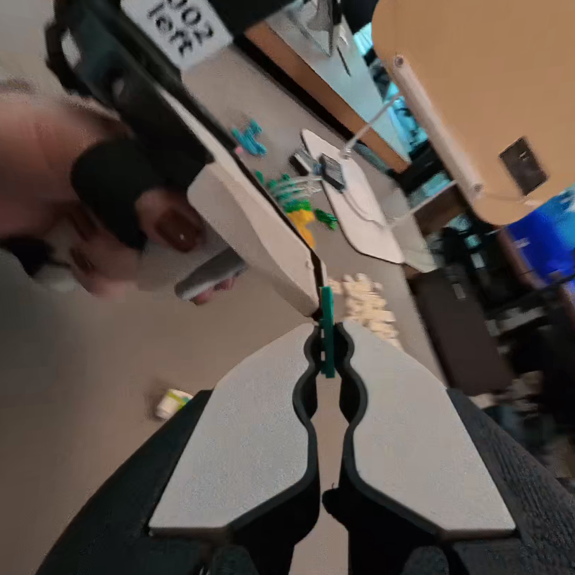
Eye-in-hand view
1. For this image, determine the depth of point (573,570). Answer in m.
0.046 m
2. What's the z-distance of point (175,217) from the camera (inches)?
5.5 in
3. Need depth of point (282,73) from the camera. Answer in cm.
72.5 cm
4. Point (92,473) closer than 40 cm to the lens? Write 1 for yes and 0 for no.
1
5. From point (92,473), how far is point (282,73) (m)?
0.702 m
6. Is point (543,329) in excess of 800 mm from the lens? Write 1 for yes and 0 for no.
1
